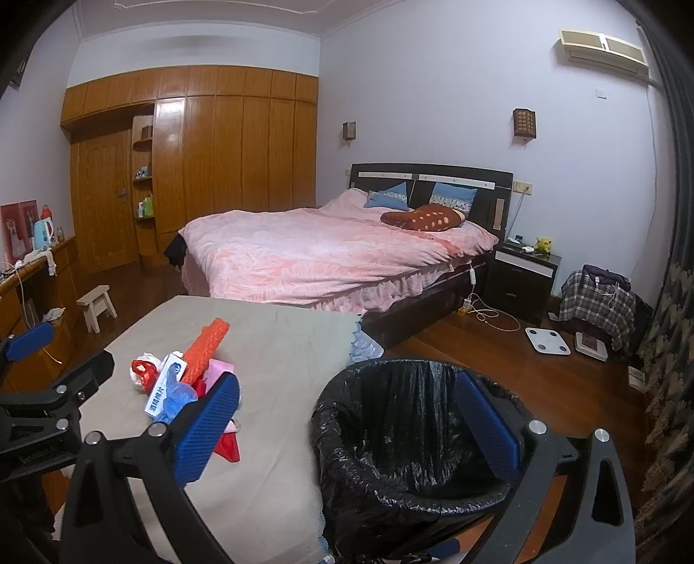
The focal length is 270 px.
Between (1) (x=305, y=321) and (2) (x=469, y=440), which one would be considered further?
(1) (x=305, y=321)

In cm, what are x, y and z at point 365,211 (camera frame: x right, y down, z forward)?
(16.3, -75.1, 229.5)

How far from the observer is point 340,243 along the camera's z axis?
1246 mm

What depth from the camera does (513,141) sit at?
1596 mm

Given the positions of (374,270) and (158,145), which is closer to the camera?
(374,270)

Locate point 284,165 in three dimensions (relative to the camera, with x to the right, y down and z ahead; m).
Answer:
(-0.881, -1.853, 3.375)

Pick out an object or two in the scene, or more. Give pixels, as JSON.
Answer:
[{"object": "orange net", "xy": [205, 349]}]

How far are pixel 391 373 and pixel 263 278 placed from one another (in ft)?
1.956

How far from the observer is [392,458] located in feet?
1.448

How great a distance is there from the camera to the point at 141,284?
7.116 feet

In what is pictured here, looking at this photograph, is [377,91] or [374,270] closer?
[374,270]

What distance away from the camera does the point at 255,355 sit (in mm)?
493

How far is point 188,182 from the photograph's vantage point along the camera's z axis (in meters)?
2.597

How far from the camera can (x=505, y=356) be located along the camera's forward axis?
1.268 metres

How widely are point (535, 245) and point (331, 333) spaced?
1914mm

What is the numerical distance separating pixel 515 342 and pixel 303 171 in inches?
137.27

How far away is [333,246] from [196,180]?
8.512 feet

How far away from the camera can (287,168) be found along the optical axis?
3421 millimetres
